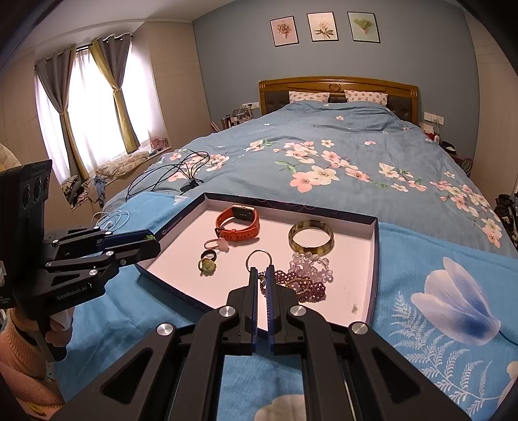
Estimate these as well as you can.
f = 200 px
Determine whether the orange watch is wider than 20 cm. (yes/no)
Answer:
No.
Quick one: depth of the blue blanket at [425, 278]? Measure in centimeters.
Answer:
Approximately 17.4 cm.
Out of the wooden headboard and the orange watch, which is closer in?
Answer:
The orange watch is closer to the camera.
